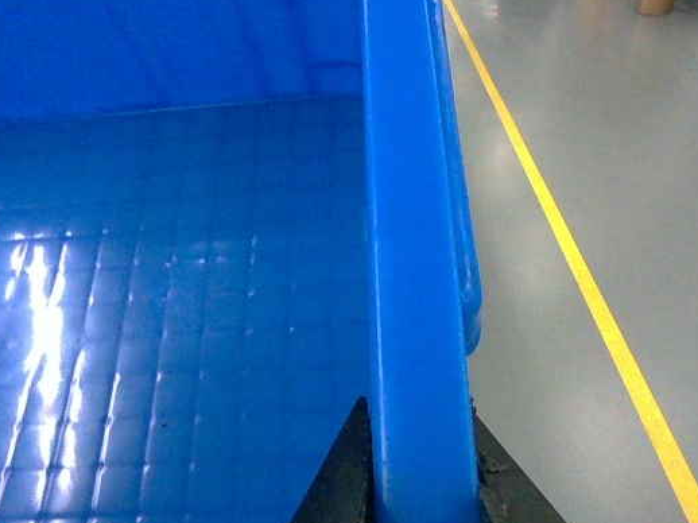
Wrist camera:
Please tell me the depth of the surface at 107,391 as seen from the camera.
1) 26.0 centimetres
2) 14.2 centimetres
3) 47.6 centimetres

1

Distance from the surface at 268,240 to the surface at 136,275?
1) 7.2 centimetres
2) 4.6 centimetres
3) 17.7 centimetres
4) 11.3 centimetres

1

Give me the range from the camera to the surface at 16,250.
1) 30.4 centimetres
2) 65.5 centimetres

1

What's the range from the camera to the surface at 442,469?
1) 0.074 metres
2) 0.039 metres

1

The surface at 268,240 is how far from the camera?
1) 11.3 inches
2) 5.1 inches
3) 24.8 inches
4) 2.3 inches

1

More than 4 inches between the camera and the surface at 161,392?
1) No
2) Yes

2

